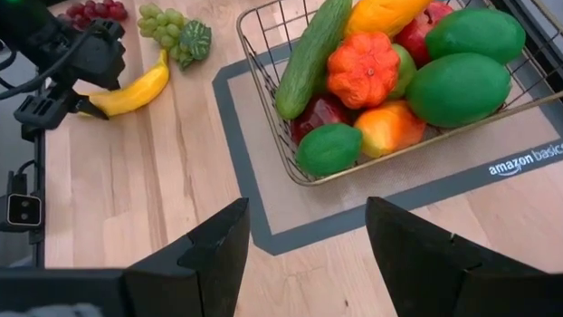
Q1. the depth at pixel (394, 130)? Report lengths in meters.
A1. Pixel (394, 130) has a depth from the camera of 0.293 m.

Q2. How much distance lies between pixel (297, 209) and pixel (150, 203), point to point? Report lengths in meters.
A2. The distance of pixel (297, 209) from pixel (150, 203) is about 0.206 m.

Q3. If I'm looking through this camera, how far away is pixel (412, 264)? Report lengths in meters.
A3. Pixel (412, 264) lies at roughly 0.076 m from the camera.

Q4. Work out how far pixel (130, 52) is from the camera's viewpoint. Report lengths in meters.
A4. The estimated depth of pixel (130, 52) from the camera is 0.500 m.

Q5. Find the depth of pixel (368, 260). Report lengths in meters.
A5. Relative to the camera, pixel (368, 260) sits at a depth of 0.342 m.

